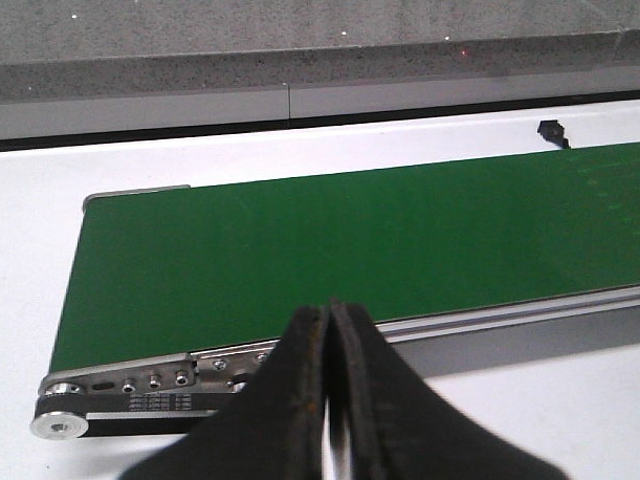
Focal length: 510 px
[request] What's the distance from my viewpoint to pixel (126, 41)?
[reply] about 525 millimeters
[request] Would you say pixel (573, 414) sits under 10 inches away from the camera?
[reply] no
